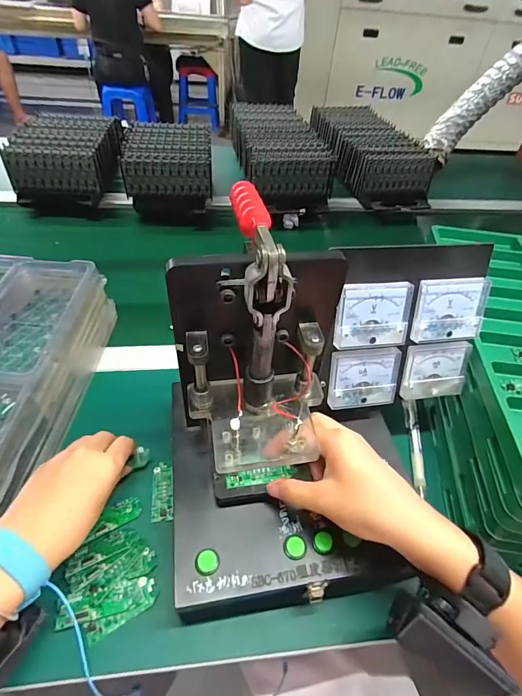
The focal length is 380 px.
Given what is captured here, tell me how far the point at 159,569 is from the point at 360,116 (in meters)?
1.073

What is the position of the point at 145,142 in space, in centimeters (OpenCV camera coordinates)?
(-22.6, -40.4, 74.6)

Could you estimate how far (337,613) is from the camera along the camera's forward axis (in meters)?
0.324

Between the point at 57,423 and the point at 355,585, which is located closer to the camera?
the point at 355,585

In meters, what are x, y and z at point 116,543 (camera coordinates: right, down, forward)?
(-0.130, 0.176, 0.340)

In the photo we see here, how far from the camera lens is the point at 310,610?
32.8 cm

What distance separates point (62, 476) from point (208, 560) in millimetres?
130

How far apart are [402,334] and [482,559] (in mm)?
178

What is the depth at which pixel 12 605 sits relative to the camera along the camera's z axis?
0.808 feet

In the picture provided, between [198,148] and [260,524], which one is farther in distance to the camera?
[198,148]

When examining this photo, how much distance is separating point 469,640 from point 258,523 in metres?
0.158

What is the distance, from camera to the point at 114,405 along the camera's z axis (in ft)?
1.785

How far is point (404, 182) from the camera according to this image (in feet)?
2.694

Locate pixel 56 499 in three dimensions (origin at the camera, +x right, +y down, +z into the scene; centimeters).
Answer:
(-15.2, 11.2, 28.1)

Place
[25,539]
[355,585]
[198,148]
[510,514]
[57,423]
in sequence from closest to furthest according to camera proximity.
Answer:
[25,539]
[510,514]
[355,585]
[57,423]
[198,148]

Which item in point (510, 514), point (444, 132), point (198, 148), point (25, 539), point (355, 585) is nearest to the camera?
point (25, 539)

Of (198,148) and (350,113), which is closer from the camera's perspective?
(198,148)

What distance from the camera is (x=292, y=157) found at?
0.754 m

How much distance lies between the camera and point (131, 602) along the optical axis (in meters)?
0.312

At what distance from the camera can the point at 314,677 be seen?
400 mm

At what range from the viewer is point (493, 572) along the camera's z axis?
9.58 inches

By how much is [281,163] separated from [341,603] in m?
0.720

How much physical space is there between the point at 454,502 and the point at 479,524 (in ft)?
0.144
